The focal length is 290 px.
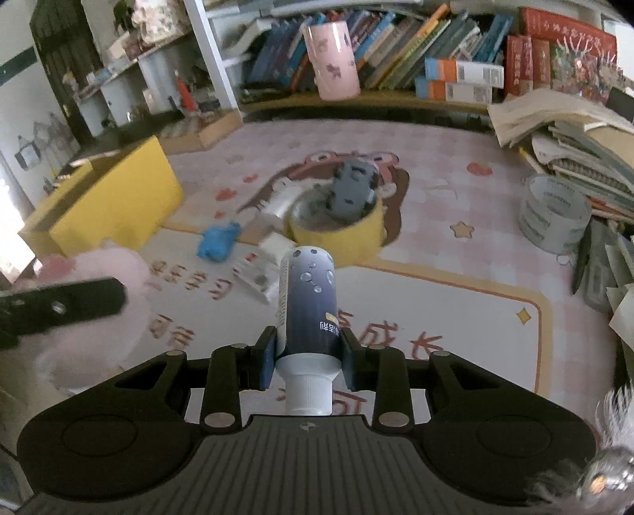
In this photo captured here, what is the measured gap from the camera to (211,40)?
53.0 cm

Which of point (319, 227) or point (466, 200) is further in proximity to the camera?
point (466, 200)

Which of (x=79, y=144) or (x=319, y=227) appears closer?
(x=319, y=227)

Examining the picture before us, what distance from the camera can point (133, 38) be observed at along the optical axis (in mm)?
676

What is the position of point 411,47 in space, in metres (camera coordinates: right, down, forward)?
(0.204, -0.420, 0.436)

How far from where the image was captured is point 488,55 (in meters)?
0.37

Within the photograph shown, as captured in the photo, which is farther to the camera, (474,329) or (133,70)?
(133,70)

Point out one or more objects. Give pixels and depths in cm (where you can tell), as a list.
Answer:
- mat (456, 309): 21.6 cm
- box (115, 202): 32.7 cm
- dark tube (308, 300): 13.3 cm
- clear tape roll (553, 215)

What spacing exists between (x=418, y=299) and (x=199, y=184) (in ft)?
1.34

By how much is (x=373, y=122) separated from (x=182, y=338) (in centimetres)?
49.1

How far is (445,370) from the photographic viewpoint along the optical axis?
2.86 inches

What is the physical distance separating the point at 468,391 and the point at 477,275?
8.12 inches

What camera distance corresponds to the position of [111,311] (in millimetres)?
113

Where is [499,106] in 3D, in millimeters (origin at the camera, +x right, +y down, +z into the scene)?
(321, -261, 363)

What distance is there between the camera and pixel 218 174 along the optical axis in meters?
0.48

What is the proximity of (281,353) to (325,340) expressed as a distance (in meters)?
0.02

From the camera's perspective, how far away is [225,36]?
57.8 cm

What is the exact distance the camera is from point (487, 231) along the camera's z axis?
264mm
